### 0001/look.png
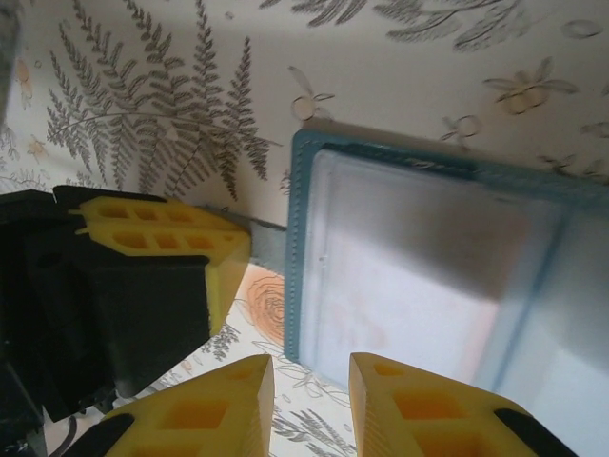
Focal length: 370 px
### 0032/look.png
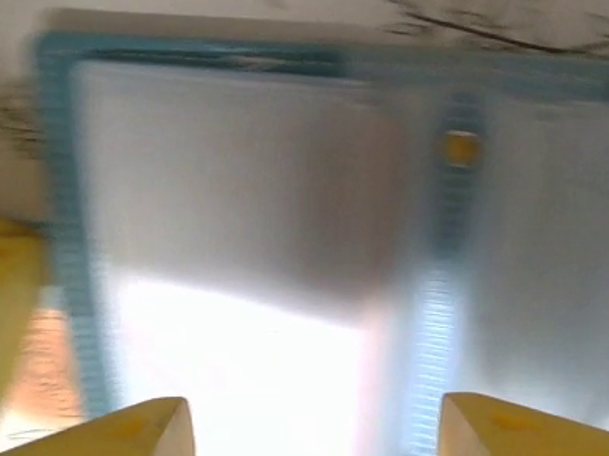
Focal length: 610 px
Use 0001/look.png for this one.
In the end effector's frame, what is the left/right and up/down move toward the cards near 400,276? right: 28 mm, up: 8 mm
